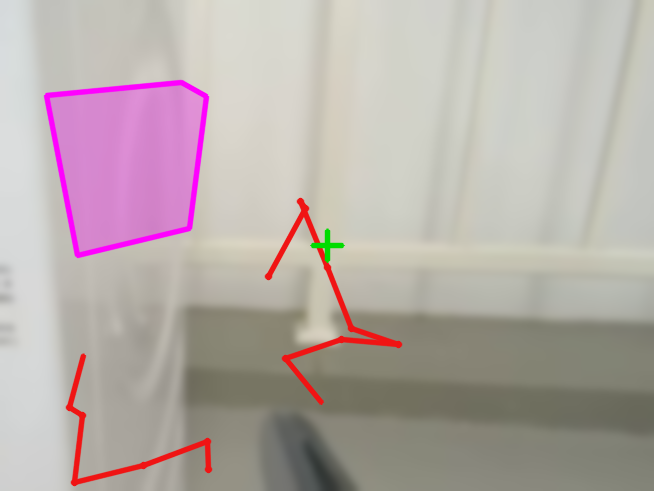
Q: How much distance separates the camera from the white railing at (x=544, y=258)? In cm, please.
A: I'd estimate 121 cm.
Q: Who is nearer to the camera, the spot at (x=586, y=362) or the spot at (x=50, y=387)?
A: The spot at (x=50, y=387) is closer to the camera.
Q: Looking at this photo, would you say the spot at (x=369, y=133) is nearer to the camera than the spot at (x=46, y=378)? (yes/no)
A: No
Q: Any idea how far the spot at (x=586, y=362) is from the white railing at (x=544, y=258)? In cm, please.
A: It comes to 20 cm.
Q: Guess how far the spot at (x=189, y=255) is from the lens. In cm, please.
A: 116 cm, roughly.
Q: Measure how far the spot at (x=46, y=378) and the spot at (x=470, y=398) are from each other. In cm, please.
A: Close to 97 cm.
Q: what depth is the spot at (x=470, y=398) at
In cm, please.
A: Around 119 cm.
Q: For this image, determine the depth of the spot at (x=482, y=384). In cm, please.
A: Roughly 118 cm.
